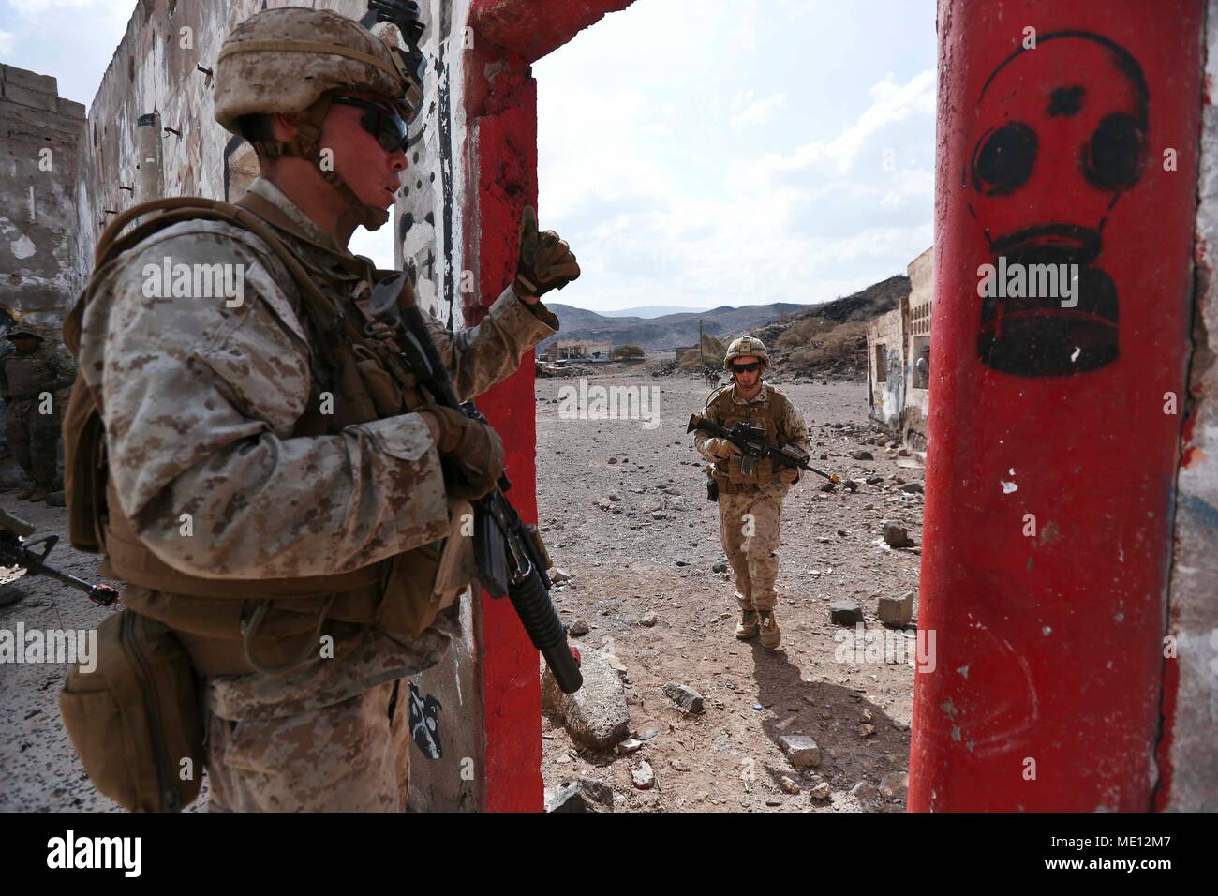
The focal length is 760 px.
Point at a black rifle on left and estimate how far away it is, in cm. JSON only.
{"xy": [494, 511], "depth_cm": 112.9}
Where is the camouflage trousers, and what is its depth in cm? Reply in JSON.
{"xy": [315, 758], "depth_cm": 98.2}
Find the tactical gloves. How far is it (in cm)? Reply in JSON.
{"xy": [467, 454], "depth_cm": 98.8}
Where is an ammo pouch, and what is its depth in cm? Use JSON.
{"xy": [138, 717], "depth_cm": 95.4}
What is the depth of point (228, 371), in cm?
83.3
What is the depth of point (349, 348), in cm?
100.1
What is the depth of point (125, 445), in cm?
79.7
